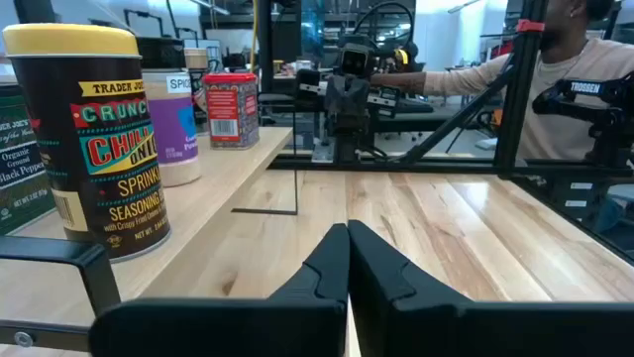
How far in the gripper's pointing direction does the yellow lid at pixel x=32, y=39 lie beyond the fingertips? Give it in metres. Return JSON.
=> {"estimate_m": 0.043}
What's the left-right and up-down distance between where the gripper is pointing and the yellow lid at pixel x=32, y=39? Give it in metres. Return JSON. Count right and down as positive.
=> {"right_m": -0.126, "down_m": -0.066}
